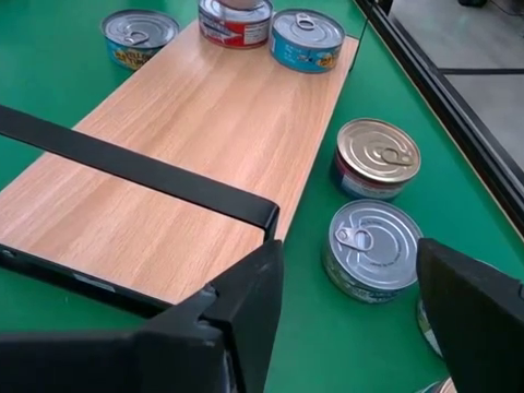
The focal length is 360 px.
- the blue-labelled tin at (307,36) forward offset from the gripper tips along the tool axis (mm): 338
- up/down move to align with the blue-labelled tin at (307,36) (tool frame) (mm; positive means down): -85
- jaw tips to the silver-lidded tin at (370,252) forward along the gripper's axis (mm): 166
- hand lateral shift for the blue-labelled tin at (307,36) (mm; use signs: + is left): +17
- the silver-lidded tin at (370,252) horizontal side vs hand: right
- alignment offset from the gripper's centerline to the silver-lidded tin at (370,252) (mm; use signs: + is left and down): [-37, +91]
